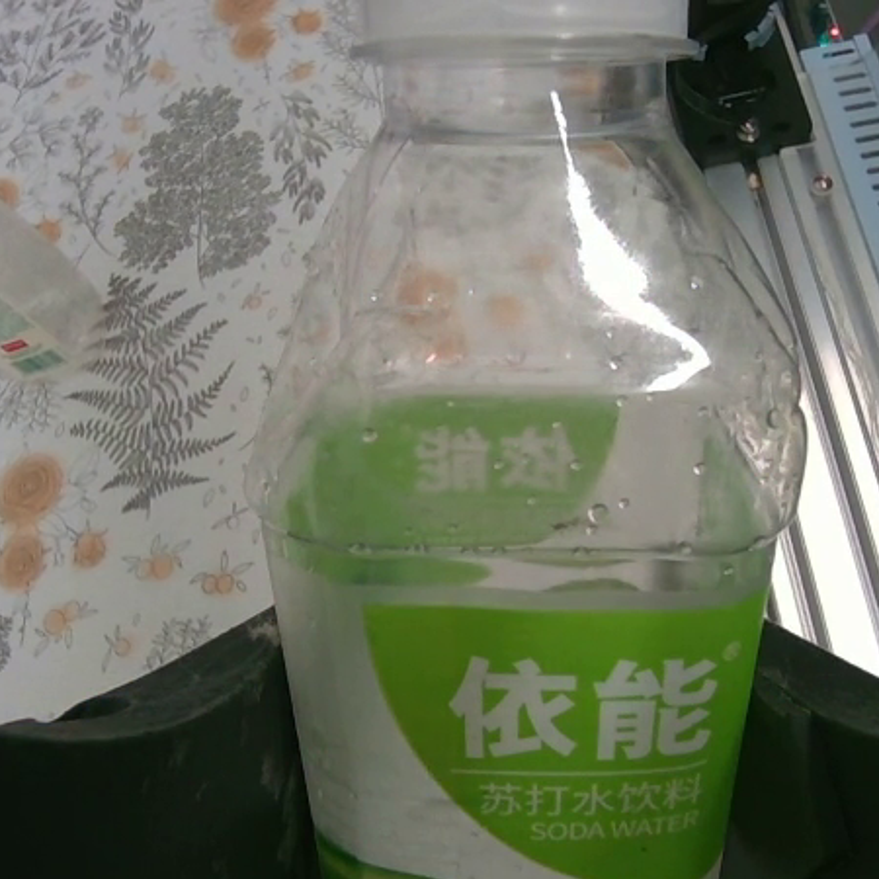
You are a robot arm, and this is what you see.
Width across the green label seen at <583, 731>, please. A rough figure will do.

3 cm

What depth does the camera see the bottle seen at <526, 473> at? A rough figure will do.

7 cm

